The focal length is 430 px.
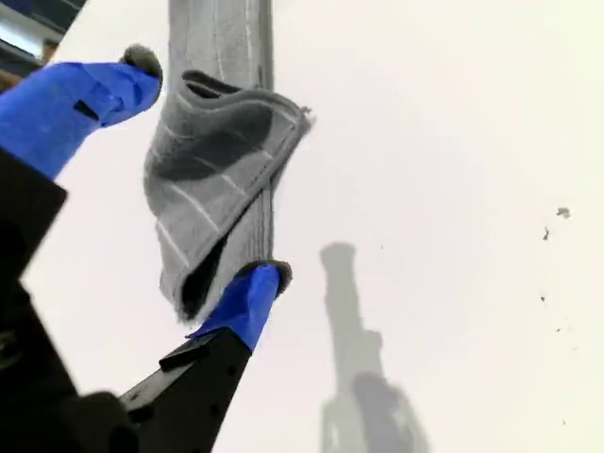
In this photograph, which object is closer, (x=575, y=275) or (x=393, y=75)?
(x=575, y=275)

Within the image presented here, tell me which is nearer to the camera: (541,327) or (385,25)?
(541,327)

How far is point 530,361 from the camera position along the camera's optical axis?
0.436 feet

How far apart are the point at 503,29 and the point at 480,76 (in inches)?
0.72

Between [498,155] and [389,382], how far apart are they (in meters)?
0.09

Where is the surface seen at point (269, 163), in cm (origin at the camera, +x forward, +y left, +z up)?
(21.0, 1.8, 3.1)

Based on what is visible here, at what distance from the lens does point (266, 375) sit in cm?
19.6

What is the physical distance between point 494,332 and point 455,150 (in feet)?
0.22

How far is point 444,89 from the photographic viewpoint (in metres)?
0.17

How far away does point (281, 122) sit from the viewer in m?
0.21

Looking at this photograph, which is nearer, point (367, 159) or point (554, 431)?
point (554, 431)

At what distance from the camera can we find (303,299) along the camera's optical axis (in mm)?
192

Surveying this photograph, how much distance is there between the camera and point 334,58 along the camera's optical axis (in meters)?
0.21

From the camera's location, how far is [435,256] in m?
0.16

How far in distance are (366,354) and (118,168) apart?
0.819 feet

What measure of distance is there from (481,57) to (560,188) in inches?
2.32

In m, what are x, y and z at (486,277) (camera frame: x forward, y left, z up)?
(0.145, -0.061, -0.018)

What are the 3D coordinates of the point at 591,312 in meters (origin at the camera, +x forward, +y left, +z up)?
(0.125, -0.083, -0.025)

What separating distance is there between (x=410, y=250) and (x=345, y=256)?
3.0 centimetres

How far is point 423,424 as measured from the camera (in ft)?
0.49

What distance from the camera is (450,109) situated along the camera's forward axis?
164 mm
